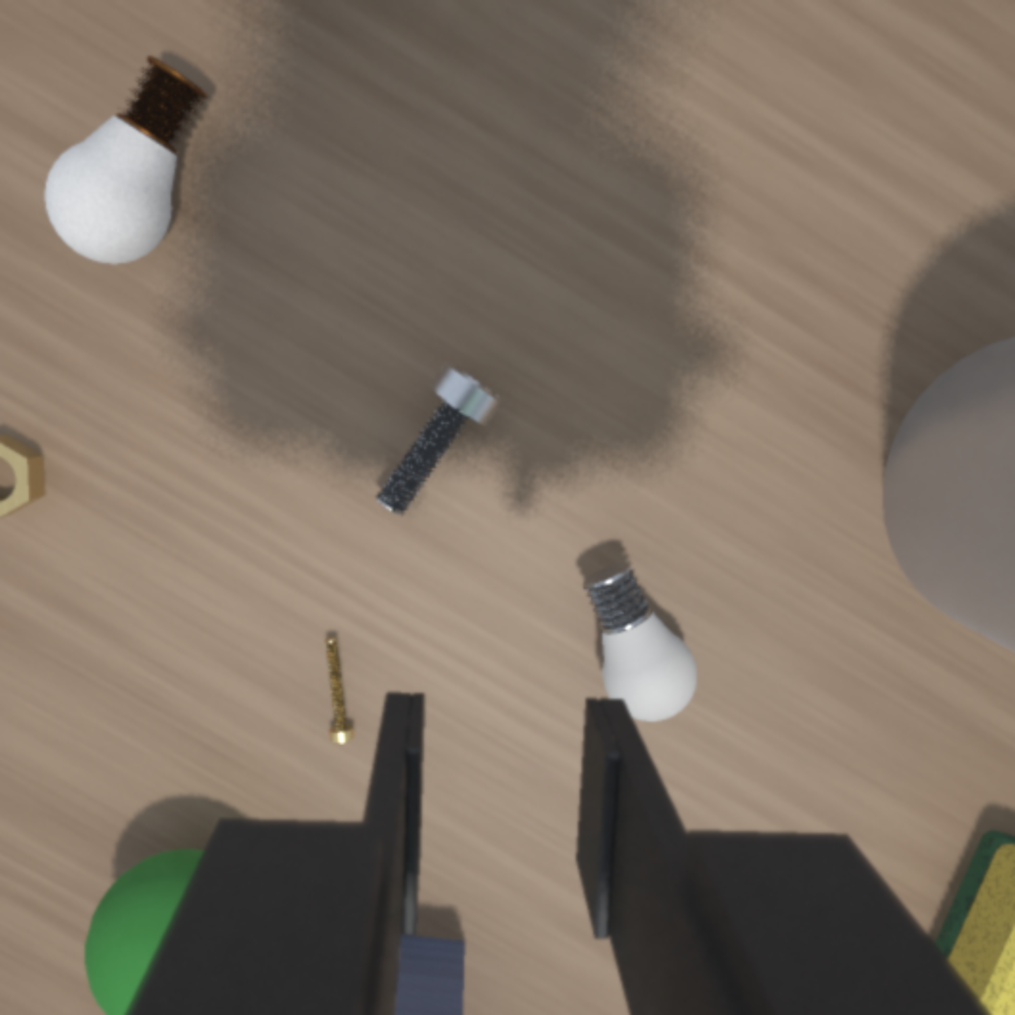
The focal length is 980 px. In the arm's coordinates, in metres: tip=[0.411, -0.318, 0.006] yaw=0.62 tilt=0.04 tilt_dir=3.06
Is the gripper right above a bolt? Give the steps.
Bolt: pixel (438, 434)
Where the gripper would land: (492, 593)
Gap right in the picture: about -0.013 m
Gap up in the picture: about 0.037 m
Picture right, in the arm's axes = (cos(yaw), sin(yaw)) = (cos(0.62), sin(0.62)) = (0.814, 0.581)
Picture up, in the arm's axes = (-sin(yaw), cos(yaw)) = (-0.581, 0.814)
Move = gap right * picture right + gap up * picture up = -0.013 * (0.814, 0.581) + 0.037 * (-0.581, 0.814) = (-0.032, 0.023) m
Goal = tip + move = (0.411, -0.318) + (-0.032, 0.023) = (0.379, -0.295) m
Length of the move = sqrt((-0.032)^2 + 0.023^2) = 0.039 m
Lined up (within 0.02 m)? 0.039 >= 0.02, so no
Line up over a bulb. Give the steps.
Bulb: pixel (639, 647)
Where the gripper would land: (492, 593)
Gap right in the picture: about 0.032 m
Gap up in the picture: about -0.007 m
Picture right, in the arm's axes = (cos(yaw), sin(yaw)) = (cos(0.62), sin(0.62)) = (0.814, 0.581)
Picture up, in the arm's axes = (-sin(yaw), cos(yaw)) = (-0.581, 0.814)
Move = gap right * picture right + gap up * picture up = 0.032 * (0.814, 0.581) + (-0.007) * (-0.581, 0.814) = (0.030, 0.013) m
Goal = tip + move = (0.411, -0.318) + (0.030, 0.013) = (0.441, -0.305) m
Length of the move = sqrt(0.030^2 + 0.013^2) = 0.033 m
Lined up to begin with (within 0.02 m)? 0.033 >= 0.02, so no
